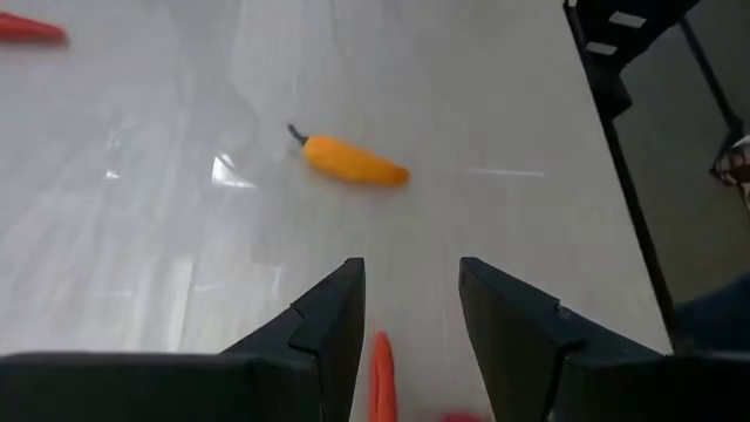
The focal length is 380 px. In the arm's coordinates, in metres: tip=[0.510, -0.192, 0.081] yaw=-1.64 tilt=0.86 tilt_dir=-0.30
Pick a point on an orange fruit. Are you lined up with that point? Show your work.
Orange fruit: pixel (353, 161)
Spot straight below the gripper: (362, 327)
Offset right in the picture ~ -0.009 m
Offset up in the picture ~ 0.077 m
Picture right, in the arm's axes = (cos(yaw), sin(yaw)) = (cos(-1.64), sin(-1.64)) = (-0.069, -0.998)
Picture up, in the arm's axes = (-sin(yaw), cos(yaw)) = (0.998, -0.069)
Move = offset right * picture right + offset up * picture up = -0.009 * (-0.069, -0.998) + 0.077 * (0.998, -0.069) = (0.077, 0.004) m
Goal = tip + move = (0.510, -0.192) + (0.077, 0.004) = (0.587, -0.188) m
Length of the move = sqrt(0.077**2 + 0.004**2) = 0.077 m
Lined up (within 0.02 m)? 0.077 >= 0.02, so no
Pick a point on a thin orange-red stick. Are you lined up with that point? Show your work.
Thin orange-red stick: pixel (382, 374)
Spot straight below the gripper: (362, 327)
Offset right in the picture ~ 0.008 m
Offset up in the picture ~ -0.019 m
Picture right, in the arm's axes = (cos(yaw), sin(yaw)) = (cos(-1.64), sin(-1.64)) = (-0.069, -0.998)
Picture up, in the arm's axes = (-sin(yaw), cos(yaw)) = (0.998, -0.069)
Move = offset right * picture right + offset up * picture up = 0.008 * (-0.069, -0.998) + (-0.019) * (0.998, -0.069) = (-0.020, -0.007) m
Goal = tip + move = (0.510, -0.192) + (-0.020, -0.007) = (0.490, -0.199) m
Length of the move = sqrt((-0.020)**2 + (-0.007)**2) = 0.021 m
Lined up (within 0.02 m)? 0.021 >= 0.02, so no
